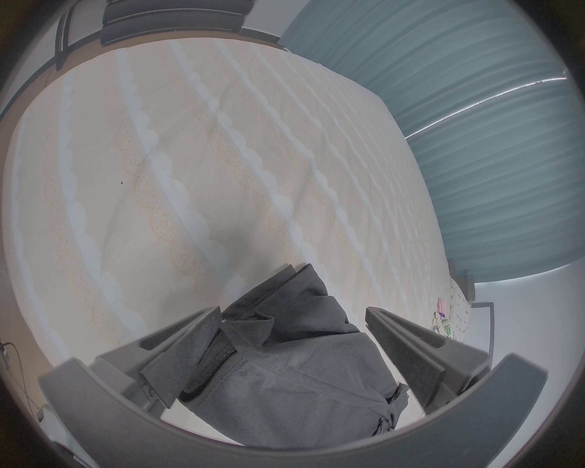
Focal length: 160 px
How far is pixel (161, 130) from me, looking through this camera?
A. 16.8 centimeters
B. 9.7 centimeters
B
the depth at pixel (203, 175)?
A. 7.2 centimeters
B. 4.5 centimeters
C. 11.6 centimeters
C
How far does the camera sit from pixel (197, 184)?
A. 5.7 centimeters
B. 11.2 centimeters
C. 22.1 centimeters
B
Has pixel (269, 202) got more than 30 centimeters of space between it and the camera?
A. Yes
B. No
B
